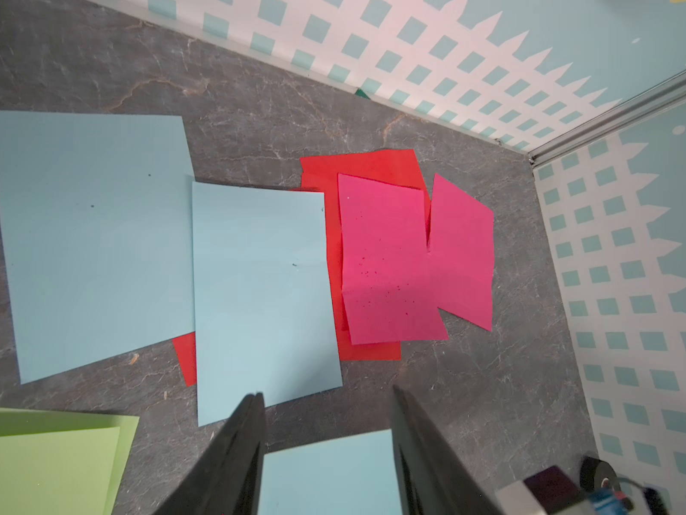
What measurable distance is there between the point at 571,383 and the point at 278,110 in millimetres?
653

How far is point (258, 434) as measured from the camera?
0.288 feet

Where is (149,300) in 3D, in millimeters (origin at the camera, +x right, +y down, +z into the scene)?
(-174, 36, 246)

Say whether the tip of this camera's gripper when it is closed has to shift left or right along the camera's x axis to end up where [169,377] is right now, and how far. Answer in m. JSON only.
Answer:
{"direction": "left", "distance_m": 0.145}

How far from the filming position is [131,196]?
255 millimetres

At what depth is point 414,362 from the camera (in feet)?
1.254

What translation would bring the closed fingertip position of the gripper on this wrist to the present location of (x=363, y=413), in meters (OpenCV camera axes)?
(0.028, 0.116, 0.235)

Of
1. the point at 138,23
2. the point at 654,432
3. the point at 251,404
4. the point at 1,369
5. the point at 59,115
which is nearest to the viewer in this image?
the point at 251,404

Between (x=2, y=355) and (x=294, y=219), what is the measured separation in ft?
0.846

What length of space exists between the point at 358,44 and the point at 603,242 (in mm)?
603

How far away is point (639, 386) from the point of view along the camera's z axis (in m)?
0.565

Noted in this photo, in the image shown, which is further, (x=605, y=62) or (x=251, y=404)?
(x=605, y=62)

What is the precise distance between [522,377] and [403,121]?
43.2cm

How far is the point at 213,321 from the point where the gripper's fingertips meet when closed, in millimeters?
208

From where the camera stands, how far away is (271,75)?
0.363 meters

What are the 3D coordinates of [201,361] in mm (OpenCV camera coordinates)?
(-129, 88, 255)

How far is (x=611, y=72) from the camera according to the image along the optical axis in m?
0.500

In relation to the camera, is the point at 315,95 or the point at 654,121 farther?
the point at 654,121

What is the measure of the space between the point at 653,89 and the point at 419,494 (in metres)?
0.787

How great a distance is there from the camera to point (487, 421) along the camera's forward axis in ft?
1.395

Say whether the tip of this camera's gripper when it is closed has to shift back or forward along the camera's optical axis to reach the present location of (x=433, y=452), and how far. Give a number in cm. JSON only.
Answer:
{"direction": "back", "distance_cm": 2.5}

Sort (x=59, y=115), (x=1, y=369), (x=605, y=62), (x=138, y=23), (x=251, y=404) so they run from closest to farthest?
1. (x=251, y=404)
2. (x=1, y=369)
3. (x=59, y=115)
4. (x=138, y=23)
5. (x=605, y=62)

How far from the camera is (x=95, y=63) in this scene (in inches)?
10.28

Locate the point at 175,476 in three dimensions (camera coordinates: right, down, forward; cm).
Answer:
(-13.9, 16.9, 23.2)

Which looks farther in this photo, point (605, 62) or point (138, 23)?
point (605, 62)

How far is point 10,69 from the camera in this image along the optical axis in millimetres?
226

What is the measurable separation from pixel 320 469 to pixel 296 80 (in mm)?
435
